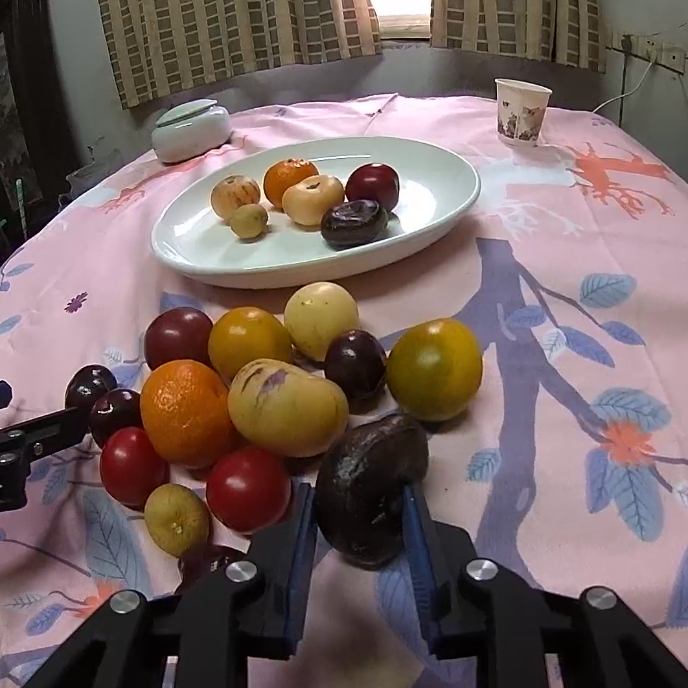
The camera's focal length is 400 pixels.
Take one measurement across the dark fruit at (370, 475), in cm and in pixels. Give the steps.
True span ~ 4.8 cm
Edges: (344, 558), (390, 414)
Span in pixels = sqrt((390 - 344)**2 + (558 - 414)**2) = 151 px
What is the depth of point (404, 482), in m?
0.12
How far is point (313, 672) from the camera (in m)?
0.11
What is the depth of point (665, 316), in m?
0.19
